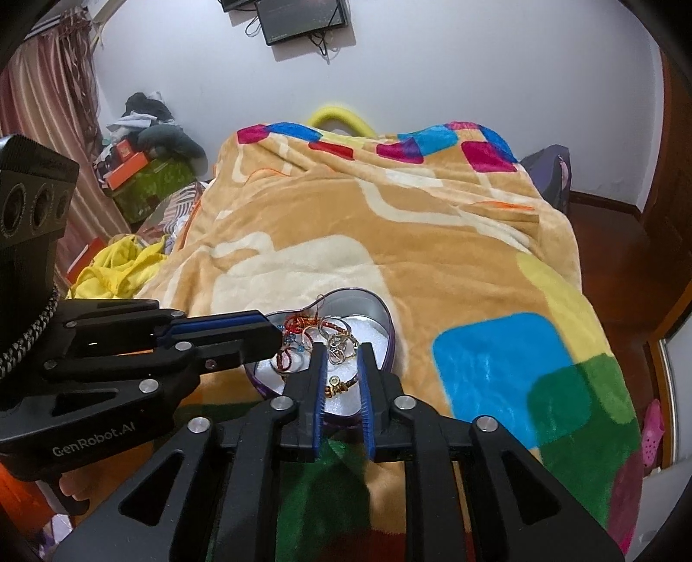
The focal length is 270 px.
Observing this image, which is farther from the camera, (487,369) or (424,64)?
(424,64)

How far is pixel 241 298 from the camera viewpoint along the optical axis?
9.82 inches

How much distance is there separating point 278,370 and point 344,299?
68 millimetres

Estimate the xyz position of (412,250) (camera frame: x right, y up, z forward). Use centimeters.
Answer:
(7.2, 3.4, 24.7)

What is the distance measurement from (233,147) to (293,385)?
0.690m

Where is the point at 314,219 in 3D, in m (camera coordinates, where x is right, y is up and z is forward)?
(-0.025, 0.073, 0.286)

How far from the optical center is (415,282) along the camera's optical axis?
21.6cm

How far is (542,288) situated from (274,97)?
4.857 feet

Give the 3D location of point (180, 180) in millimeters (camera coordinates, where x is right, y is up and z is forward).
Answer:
(-1047, 709, 1464)

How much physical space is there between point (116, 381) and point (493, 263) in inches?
10.56

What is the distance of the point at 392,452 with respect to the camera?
6.6cm

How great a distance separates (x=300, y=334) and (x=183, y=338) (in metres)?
0.091

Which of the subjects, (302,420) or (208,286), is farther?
(208,286)

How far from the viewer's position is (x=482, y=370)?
15.0 centimetres

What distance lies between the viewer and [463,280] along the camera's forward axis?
0.203 meters

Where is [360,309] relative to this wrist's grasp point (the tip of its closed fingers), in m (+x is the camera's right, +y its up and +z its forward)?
(0.015, 0.020, 0.058)

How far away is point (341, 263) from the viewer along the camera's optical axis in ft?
0.836

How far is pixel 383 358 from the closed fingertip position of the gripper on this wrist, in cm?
4.2

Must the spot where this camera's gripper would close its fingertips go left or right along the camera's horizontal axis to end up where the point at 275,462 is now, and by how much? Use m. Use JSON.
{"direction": "left", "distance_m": 0.018}

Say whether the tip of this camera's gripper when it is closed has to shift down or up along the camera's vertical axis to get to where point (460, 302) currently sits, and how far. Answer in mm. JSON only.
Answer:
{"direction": "up", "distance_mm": 24}

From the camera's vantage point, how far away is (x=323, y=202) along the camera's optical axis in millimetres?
298

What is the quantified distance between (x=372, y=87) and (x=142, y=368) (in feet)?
4.549

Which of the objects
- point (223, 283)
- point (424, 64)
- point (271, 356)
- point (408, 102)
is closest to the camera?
point (271, 356)

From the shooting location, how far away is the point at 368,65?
930 mm

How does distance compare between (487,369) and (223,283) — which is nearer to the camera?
(487,369)

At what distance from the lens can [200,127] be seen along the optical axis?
51.85 inches

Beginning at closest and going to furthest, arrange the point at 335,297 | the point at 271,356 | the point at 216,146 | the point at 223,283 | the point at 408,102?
the point at 271,356, the point at 335,297, the point at 223,283, the point at 408,102, the point at 216,146
